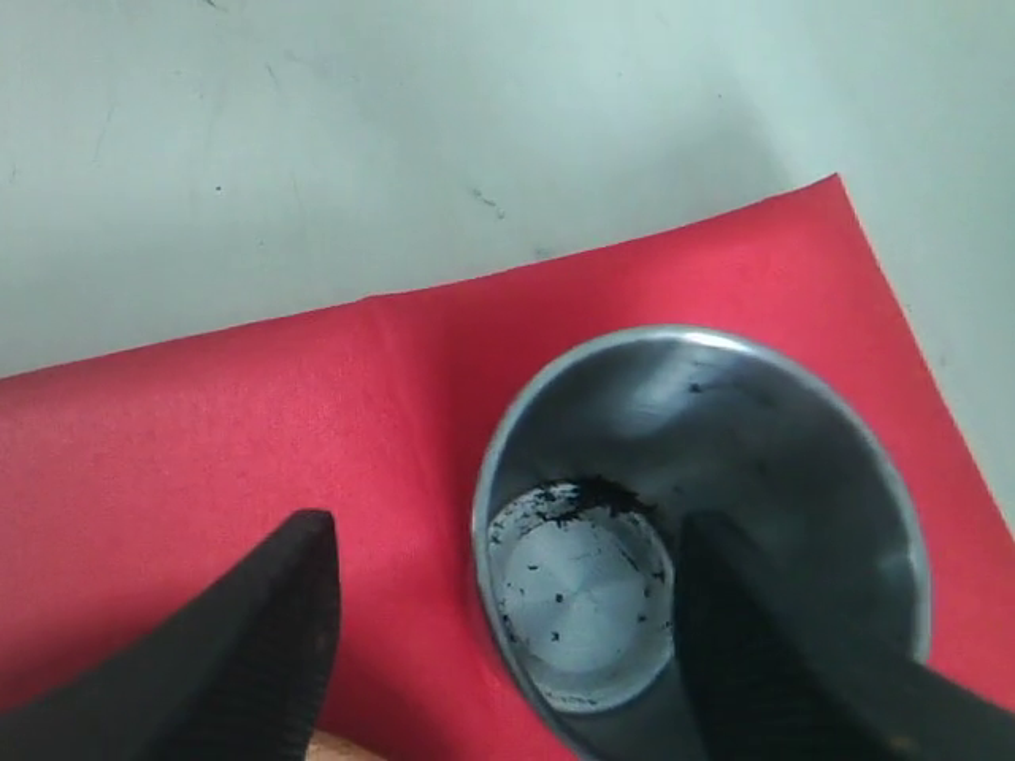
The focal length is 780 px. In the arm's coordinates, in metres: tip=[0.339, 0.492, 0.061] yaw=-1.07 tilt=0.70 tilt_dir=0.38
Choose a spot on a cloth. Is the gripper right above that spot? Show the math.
Cloth: pixel (153, 460)
Going straight down, the gripper lands at: (474, 589)
Offset right in the picture: about -0.076 m
Offset up in the picture: about 0.028 m
Picture right, in the arm's axes = (cos(yaw), sin(yaw)) = (cos(-1.07), sin(-1.07)) = (0.480, -0.877)
Picture up, in the arm's axes = (-sin(yaw), cos(yaw)) = (0.877, 0.480)
Move = offset right * picture right + offset up * picture up = -0.076 * (0.480, -0.877) + 0.028 * (0.877, 0.480) = (-0.012, 0.080) m
New position = tip + move = (0.339, 0.492) + (-0.012, 0.080) = (0.327, 0.572) m
Distance to move = sqrt((-0.012)^2 + 0.080^2) = 0.081 m
Lined up (within 0.02 m)? 0.081 >= 0.02, so no
